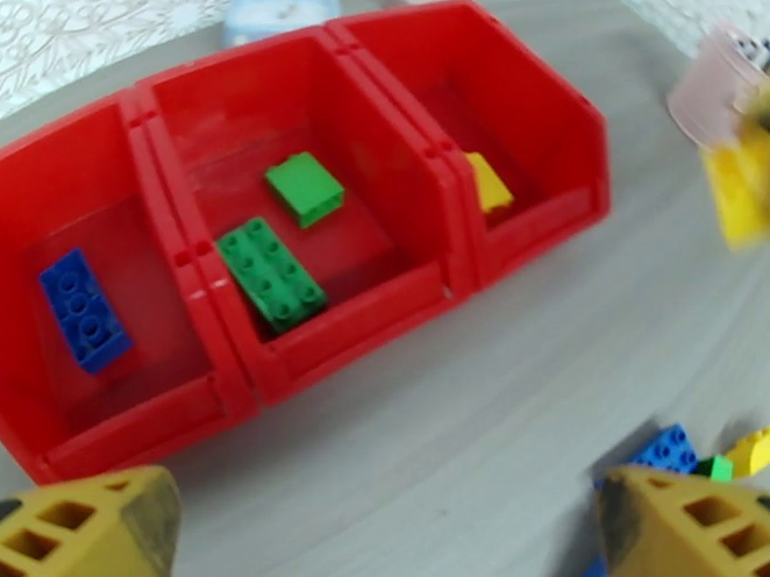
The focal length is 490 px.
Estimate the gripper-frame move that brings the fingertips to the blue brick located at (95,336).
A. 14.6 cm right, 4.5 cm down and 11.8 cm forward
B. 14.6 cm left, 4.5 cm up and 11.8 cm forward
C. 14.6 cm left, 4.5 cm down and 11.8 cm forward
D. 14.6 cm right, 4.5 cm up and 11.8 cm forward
C

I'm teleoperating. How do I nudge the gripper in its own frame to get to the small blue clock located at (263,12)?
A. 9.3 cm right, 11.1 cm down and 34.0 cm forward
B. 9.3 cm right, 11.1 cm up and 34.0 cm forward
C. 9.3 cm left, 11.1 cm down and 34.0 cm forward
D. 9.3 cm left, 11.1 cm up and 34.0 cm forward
D

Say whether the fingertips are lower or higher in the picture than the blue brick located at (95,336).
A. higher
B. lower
B

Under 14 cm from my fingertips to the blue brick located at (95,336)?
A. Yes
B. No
B

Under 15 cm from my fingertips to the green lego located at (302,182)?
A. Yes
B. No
B

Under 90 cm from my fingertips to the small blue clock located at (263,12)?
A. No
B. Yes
B

